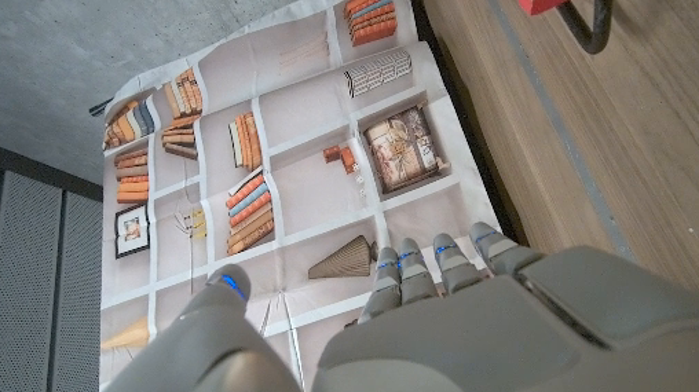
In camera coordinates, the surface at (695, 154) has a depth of 17.6 cm.
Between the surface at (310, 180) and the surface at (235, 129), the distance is 22.3 cm.
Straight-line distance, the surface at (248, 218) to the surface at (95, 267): 118.2 cm.
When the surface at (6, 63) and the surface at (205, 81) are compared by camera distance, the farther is the surface at (6, 63).
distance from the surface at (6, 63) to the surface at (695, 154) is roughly 151.4 cm
